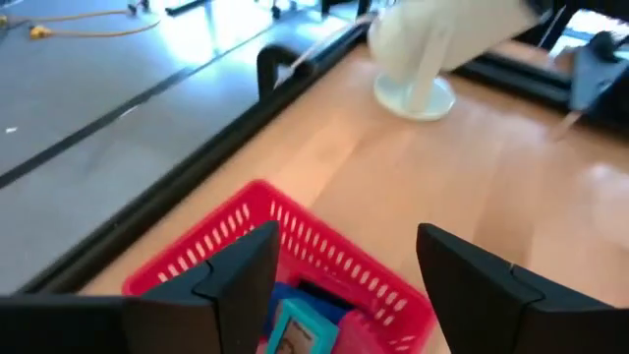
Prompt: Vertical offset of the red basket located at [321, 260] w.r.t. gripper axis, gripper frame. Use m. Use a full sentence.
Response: In the gripper's frame, the red basket located at [321, 260] sits relative to its pointing line, up or down, at 0.079 m down.

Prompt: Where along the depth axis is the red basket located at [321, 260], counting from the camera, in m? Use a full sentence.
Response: The distance from the camera to the red basket located at [321, 260] comes out to 0.234 m.

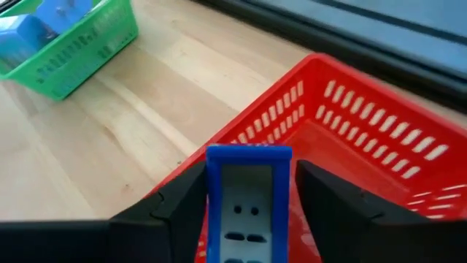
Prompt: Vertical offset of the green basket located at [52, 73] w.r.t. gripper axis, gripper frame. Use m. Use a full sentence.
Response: In the gripper's frame, the green basket located at [52, 73] sits relative to its pointing line, up or down, at 0.027 m up.

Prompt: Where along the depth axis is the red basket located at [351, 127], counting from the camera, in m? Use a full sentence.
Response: The distance from the camera to the red basket located at [351, 127] comes out to 0.162 m.

